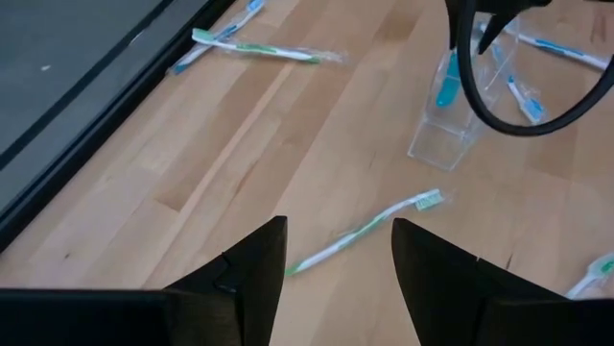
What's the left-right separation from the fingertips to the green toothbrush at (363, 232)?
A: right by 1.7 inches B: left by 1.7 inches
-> A
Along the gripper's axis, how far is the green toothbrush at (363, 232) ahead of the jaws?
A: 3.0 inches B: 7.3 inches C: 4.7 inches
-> B
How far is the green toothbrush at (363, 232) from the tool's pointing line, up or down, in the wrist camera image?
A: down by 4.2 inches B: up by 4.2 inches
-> A
